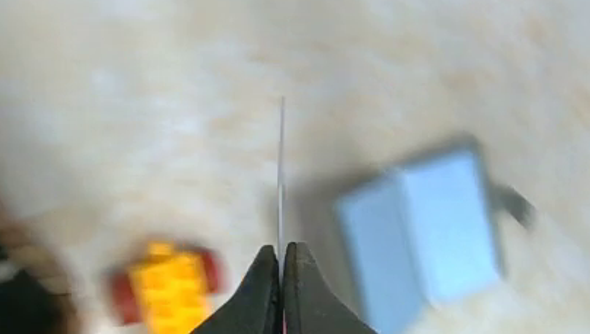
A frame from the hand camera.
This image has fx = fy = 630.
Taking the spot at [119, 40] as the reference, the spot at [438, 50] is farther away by 8.9 centimeters.
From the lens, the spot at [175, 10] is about 35.9 centimeters away.
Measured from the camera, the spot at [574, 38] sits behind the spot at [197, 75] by 12.2 centimeters.
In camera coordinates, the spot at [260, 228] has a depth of 38.5 centimeters.
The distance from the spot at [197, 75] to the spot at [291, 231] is 11.1 centimeters.
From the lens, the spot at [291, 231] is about 39.4 centimeters away.
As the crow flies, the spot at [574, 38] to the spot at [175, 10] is 31.1 centimeters.
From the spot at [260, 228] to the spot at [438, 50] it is 17.5 centimeters.
